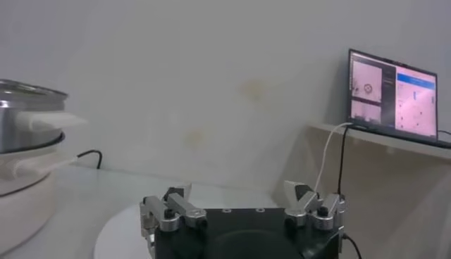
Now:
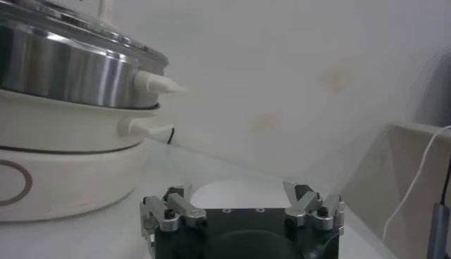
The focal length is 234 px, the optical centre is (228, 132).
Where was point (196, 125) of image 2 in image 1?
[125, 146]
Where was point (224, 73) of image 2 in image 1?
[147, 93]
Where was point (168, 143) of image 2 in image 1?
[97, 168]
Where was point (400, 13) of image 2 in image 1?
[300, 29]
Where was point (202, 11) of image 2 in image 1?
[117, 34]
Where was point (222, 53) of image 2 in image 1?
[143, 73]
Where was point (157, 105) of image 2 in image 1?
[60, 138]
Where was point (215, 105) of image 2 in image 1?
[143, 124]
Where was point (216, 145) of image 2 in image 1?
[149, 163]
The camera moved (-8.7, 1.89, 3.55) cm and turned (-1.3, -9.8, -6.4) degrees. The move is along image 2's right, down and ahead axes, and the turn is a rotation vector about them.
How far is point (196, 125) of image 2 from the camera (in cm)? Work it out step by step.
In image 1: (125, 146)
Lens distortion: small
Without the rotation = (125, 146) rotated by (1.3, 9.8, 6.4) degrees = (169, 131)
Parallax in x = 169 - 196 = -27 px
Pixels from centre = 169 - 228 = -59 px
Depth = (focal length * move right - pixels from centre * move ahead) / parallax = (234 * (-8.7) - (-59) * 3.55) / (-27) = (-2035.8 - (-209.45)) / (-27) = -1826.35 / (-27) = 67.6 cm
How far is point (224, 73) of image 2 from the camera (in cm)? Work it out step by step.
In image 1: (147, 93)
Lens distortion: small
Without the rotation = (147, 93) rotated by (1.3, 9.8, 6.4) degrees = (194, 83)
Parallax in x = 194 - 224 = -30 px
Pixels from centre = 194 - 228 = -34 px
Depth = (focal length * move right - pixels from centre * move ahead) / parallax = (234 * (-8.7) - (-34) * 3.55) / (-30) = (-2035.8 - (-120.7)) / (-30) = -1915.1 / (-30) = 63.8 cm
